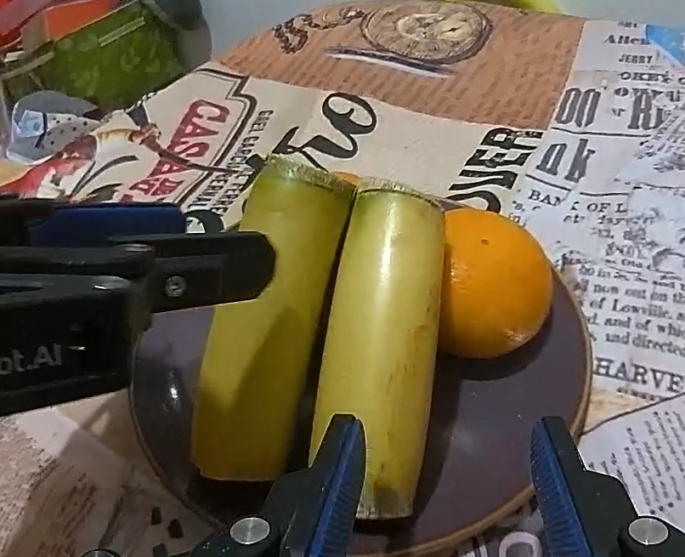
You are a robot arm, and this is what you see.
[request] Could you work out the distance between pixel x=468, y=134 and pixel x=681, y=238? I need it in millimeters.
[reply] 179 mm.
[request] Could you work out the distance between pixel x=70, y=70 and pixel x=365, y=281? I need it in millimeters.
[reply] 1424 mm.
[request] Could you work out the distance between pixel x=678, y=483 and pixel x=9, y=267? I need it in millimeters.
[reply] 210 mm.
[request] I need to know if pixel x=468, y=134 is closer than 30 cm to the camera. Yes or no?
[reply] No.
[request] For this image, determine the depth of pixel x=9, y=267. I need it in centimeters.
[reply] 8.4 cm.
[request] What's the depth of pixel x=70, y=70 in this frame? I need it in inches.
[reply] 48.1 in.
